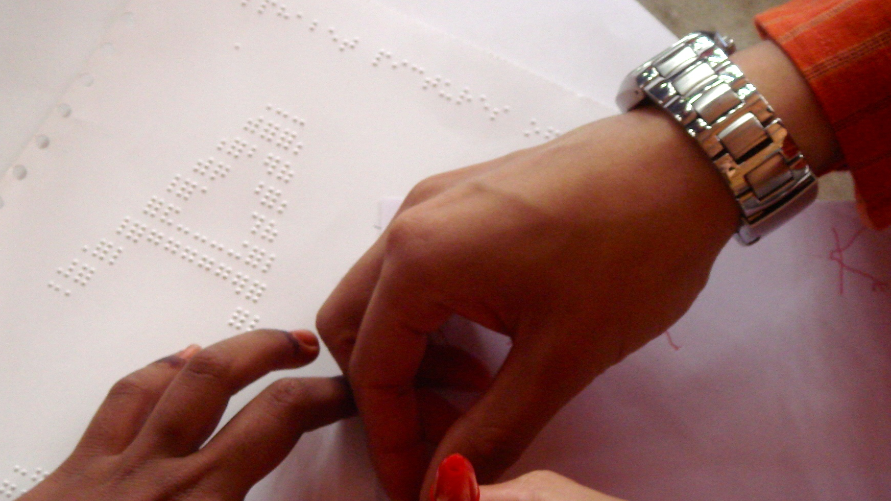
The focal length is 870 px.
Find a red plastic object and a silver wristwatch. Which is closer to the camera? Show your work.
Red plastic object: at (455, 493), depth ≈ 23.0 cm
Silver wristwatch: at (728, 128), depth ≈ 30.5 cm
Compare the depths: 23.0 < 30.5
Answer: red plastic object
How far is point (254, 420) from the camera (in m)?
0.331
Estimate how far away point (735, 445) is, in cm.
36.3
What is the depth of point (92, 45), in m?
0.407
